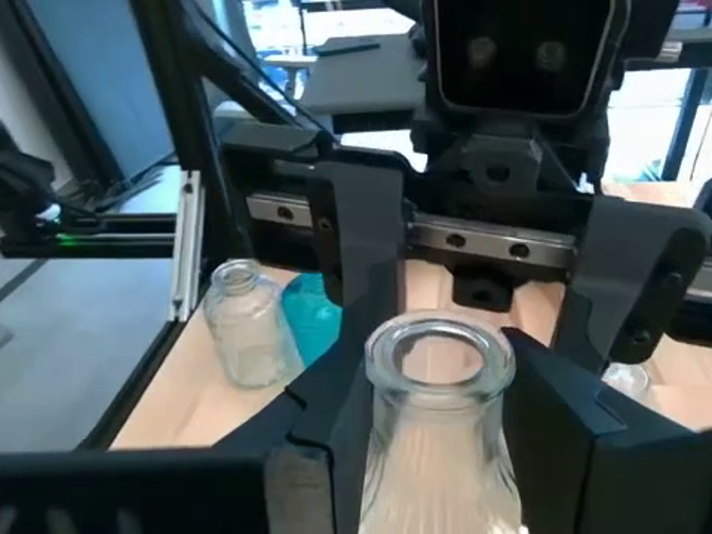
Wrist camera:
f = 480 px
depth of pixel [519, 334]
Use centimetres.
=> 9.9 centimetres.
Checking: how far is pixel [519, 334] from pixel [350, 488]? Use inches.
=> 1.8 inches.
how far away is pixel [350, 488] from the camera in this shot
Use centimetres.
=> 7.8 centimetres.
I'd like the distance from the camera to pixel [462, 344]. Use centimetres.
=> 9.5 centimetres.
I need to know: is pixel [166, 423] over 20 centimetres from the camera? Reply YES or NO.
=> YES.
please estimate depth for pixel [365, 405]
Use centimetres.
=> 8.8 centimetres.
